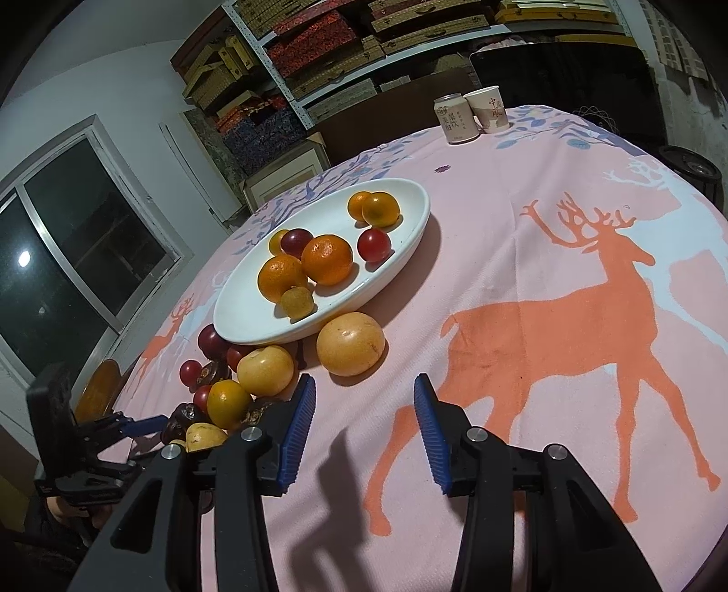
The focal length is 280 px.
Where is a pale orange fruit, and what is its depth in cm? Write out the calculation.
Position in the image: (350, 343)
Endpoints: (323, 365), (378, 324)
Size in pixels = √((378 - 323)² + (365 - 324)²) = 69 px
Physical size ≈ 4.3 cm
Distance = focal length · physical size / size in pixels = 280 · 4.3 / 69 = 17.4 cm
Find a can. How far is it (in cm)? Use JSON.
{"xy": [456, 119], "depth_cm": 38.6}
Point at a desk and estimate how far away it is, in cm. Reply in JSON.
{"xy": [569, 205], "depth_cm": 17.8}
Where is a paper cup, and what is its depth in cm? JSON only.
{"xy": [488, 109], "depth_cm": 36.1}
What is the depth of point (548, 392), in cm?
10.8
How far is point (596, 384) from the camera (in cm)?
9.5
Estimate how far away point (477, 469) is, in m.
0.064
